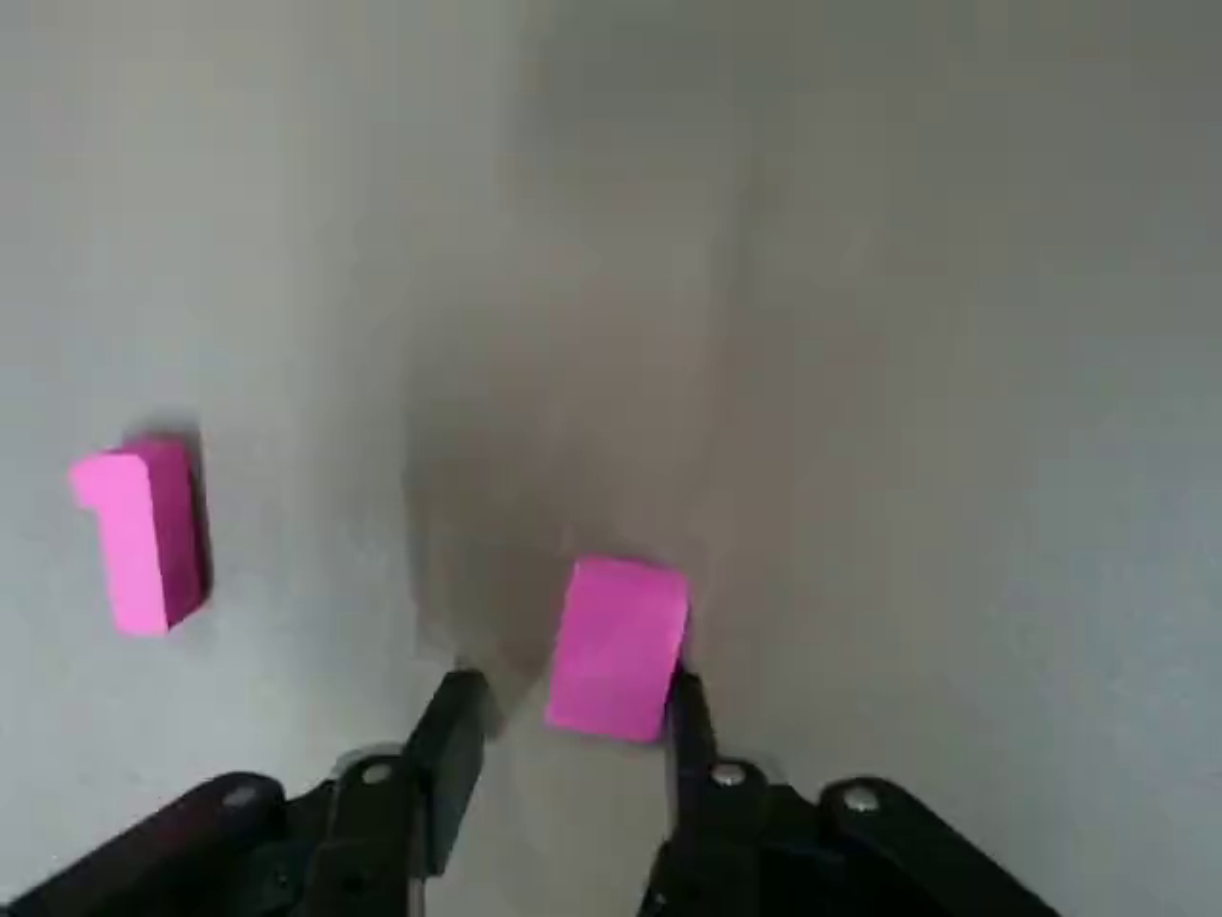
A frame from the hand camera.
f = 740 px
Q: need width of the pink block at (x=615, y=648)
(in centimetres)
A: The breadth of the pink block at (x=615, y=648) is about 2.3cm.
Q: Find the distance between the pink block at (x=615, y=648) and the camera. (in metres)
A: The pink block at (x=615, y=648) appears at a camera distance of 0.142m.
